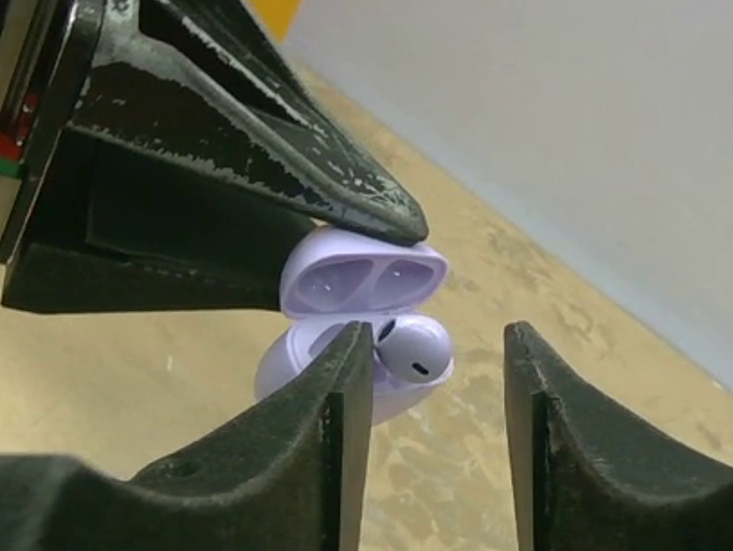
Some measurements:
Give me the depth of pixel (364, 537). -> ~0.338 m
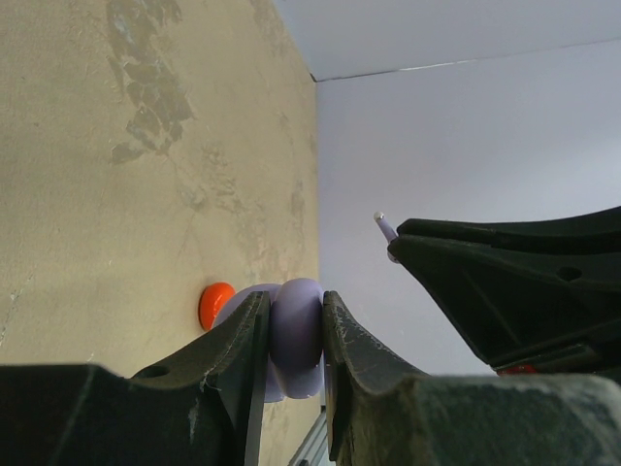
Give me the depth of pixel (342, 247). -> ~0.819 m
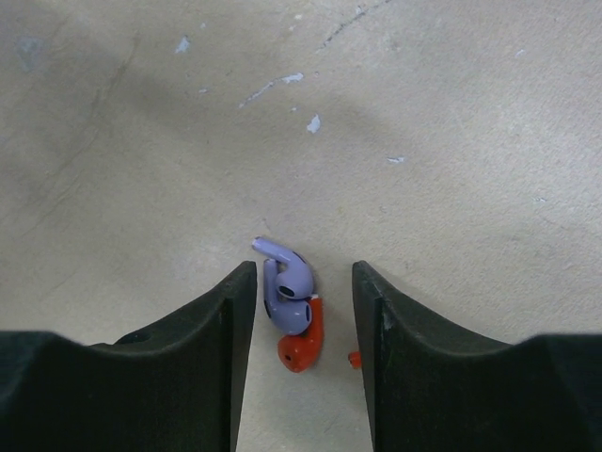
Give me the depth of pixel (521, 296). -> ~0.141 m
